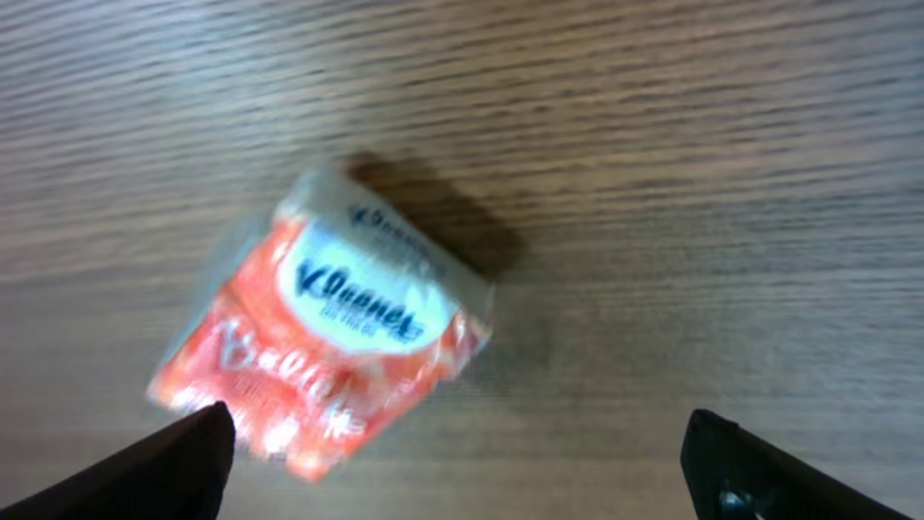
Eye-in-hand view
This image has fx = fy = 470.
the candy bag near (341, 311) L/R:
left
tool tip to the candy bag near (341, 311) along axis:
1.4 cm
